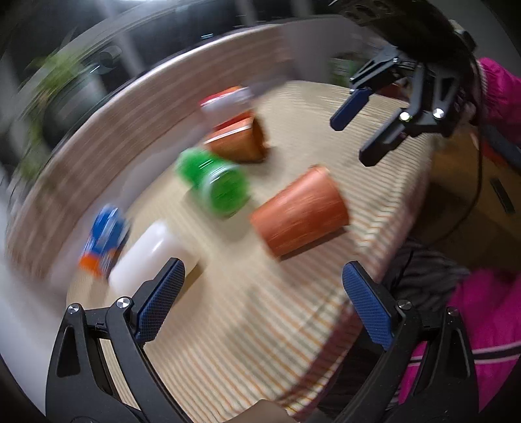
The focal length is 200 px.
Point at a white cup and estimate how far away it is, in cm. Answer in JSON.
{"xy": [142, 263], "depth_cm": 17.2}
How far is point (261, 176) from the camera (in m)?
0.291
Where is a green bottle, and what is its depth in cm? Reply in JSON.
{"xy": [219, 182], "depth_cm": 22.9}
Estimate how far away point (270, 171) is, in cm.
29.2
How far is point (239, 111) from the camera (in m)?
0.373
